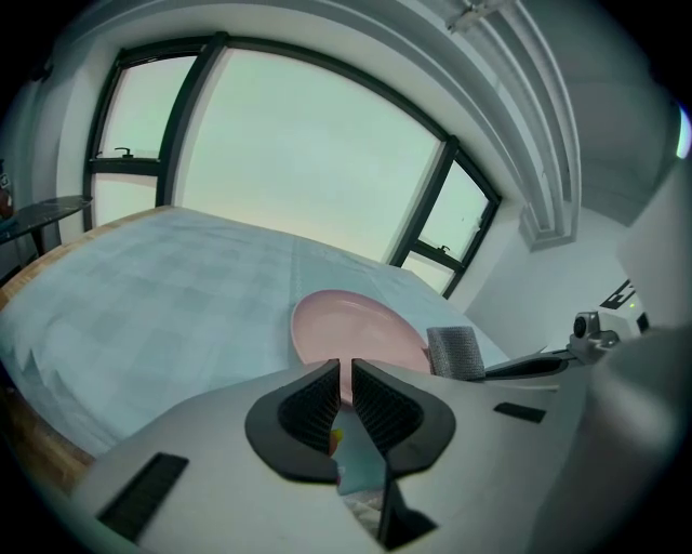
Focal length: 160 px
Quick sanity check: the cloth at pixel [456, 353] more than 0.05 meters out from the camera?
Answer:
yes
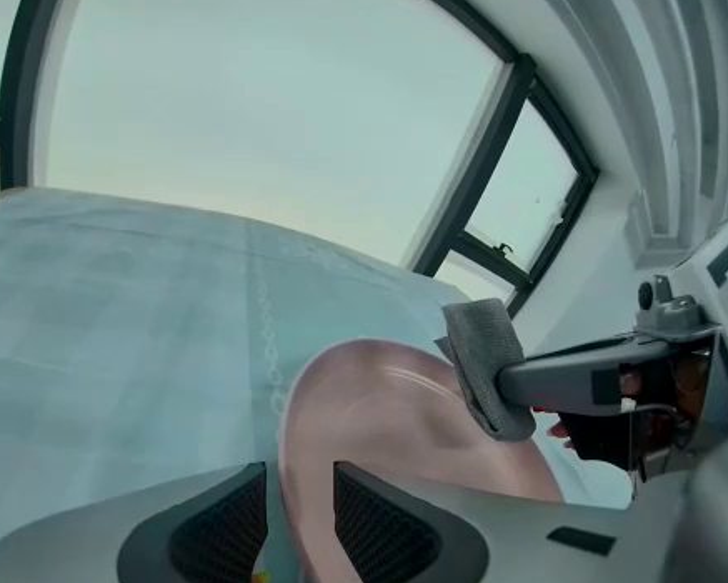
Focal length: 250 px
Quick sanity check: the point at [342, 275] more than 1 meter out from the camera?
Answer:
no
